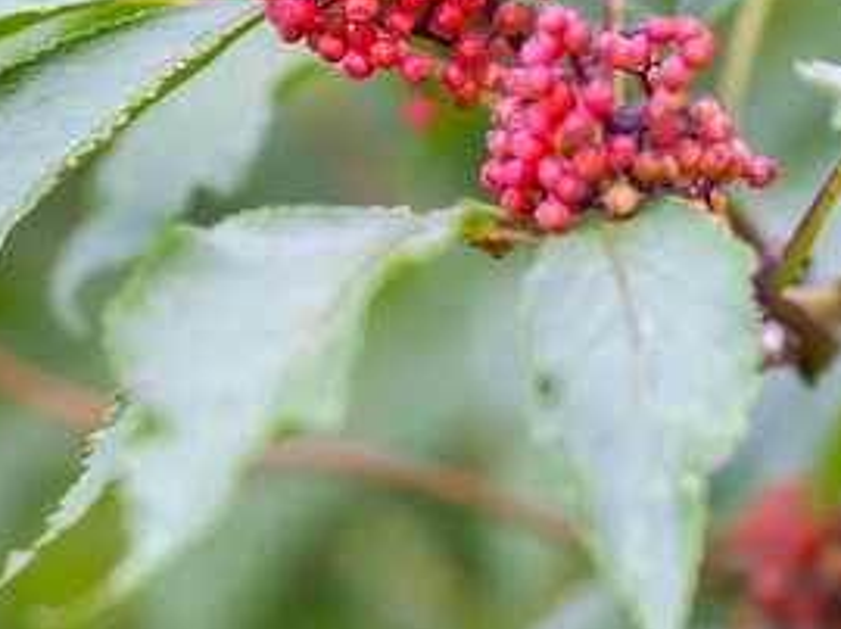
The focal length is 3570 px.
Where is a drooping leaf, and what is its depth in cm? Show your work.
Pixel: (241, 353)
Opposite edges: (85, 605), (353, 207)
Apparent size = sqrt((353 - 85)**2 + (605 - 207)**2) = 480 px
True size ~ 5.3 cm
Depth = focal length * true size / apparent size = 3570 * 5.3 / 480 = 39.4 cm
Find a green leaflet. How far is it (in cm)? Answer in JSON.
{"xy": [29, 147], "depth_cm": 43.5}
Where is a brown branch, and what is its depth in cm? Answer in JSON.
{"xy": [272, 459], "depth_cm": 62.6}
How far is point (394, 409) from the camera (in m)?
0.818
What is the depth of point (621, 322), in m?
0.404
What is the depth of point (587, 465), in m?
0.392
